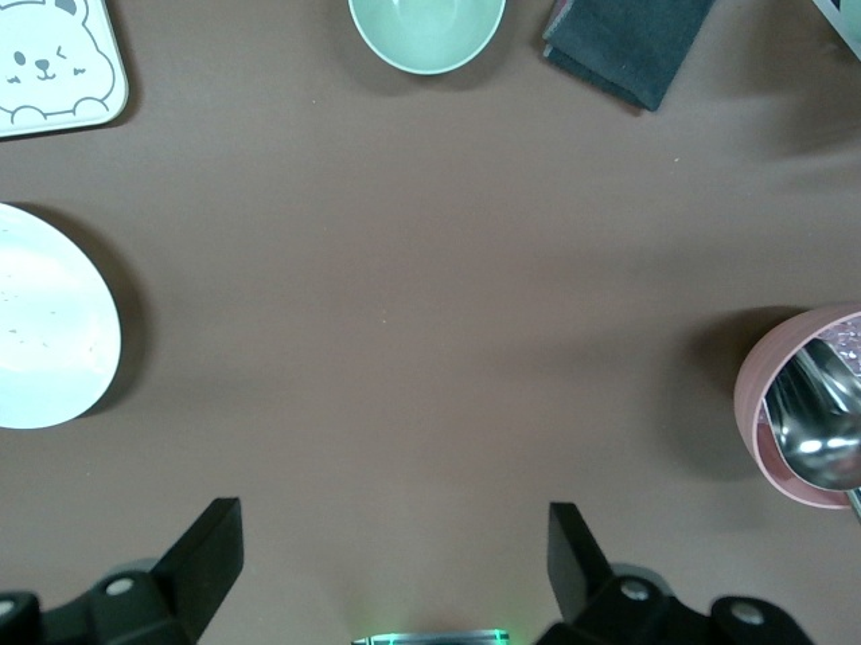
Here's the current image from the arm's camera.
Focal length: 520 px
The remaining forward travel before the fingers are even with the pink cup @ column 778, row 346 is 11.8 inches.
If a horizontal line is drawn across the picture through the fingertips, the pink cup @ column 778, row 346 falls above it.
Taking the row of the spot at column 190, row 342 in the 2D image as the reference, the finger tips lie below it.
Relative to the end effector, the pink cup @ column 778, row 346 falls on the right.
